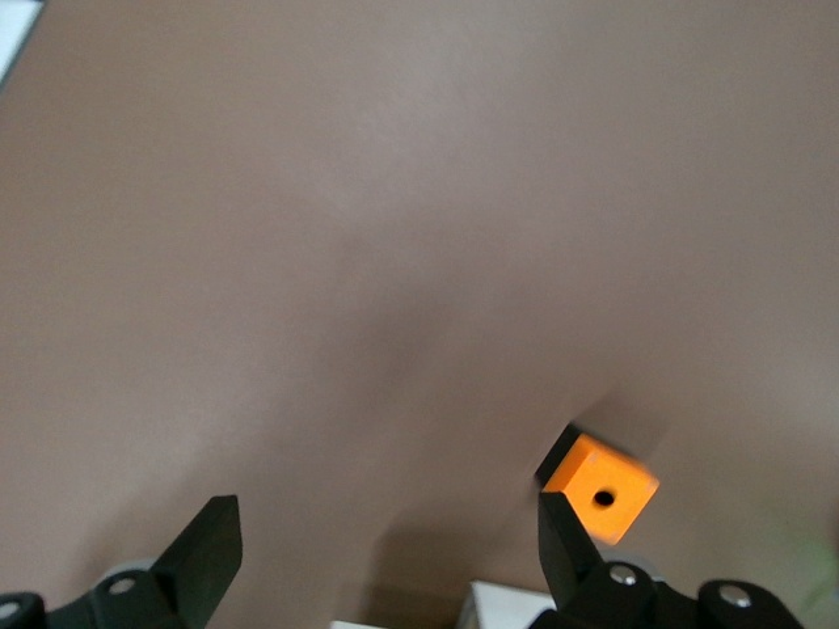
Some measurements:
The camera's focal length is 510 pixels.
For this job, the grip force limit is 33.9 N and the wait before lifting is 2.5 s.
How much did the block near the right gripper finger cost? Can't tell from the photo
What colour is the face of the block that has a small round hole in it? Orange
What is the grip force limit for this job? 33.9 N
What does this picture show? Two black gripper fingers reach over a plain brownish surface, with an orange and black block near the right finger and parts of white objects at the edges.
Sideways adjustment for the orange box at [601, 488]? 17.7 cm to the right
Quick check: fingertips to the orange box at [601, 488], along the approach axis, how far? 28.5 cm
